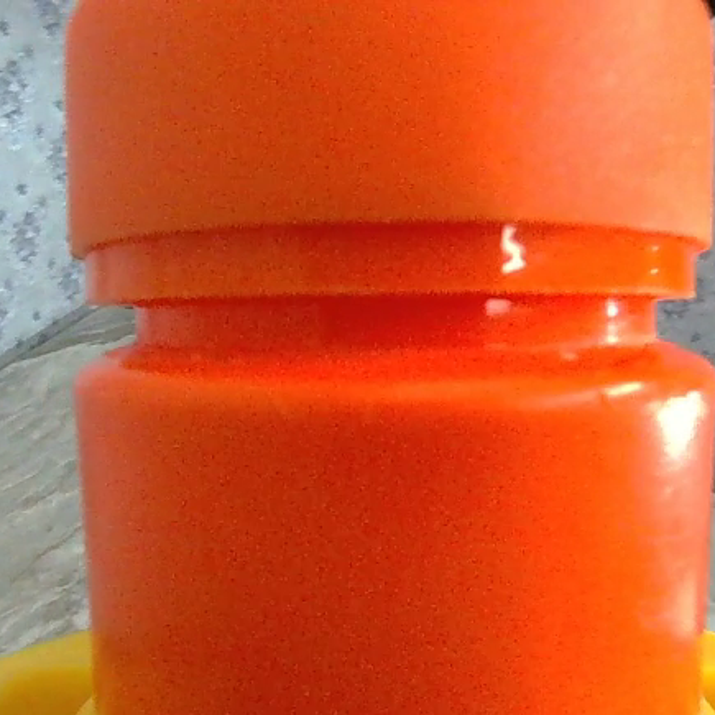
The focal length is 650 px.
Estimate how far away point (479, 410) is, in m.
0.044
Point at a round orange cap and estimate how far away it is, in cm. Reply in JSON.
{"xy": [222, 114], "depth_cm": 4.3}
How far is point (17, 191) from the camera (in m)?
0.577
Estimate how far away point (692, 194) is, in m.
0.051
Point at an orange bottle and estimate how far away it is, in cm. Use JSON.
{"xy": [398, 439], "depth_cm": 4.4}
